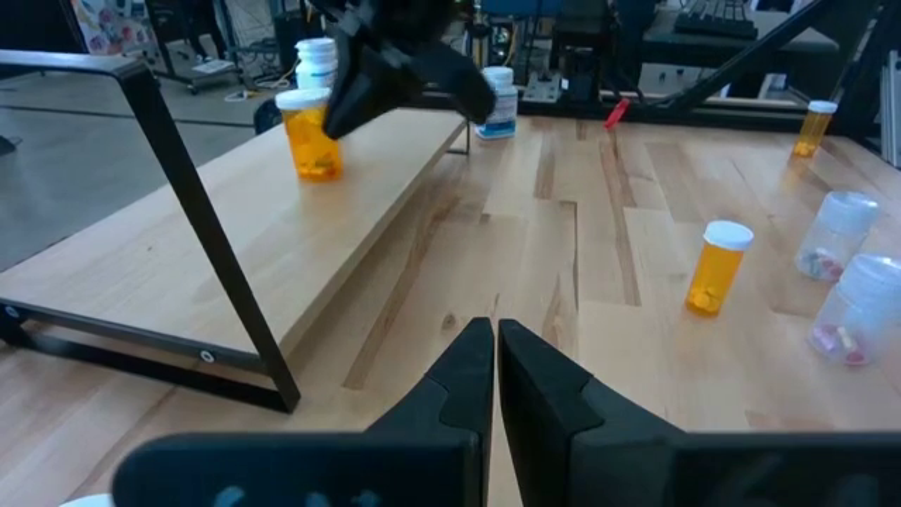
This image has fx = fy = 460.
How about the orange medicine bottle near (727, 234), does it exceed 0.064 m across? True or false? False
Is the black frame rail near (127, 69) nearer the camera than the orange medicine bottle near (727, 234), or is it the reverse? The black frame rail
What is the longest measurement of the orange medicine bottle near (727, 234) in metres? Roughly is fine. 0.08 m
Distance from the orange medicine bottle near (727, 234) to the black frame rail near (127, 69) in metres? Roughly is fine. 0.35 m
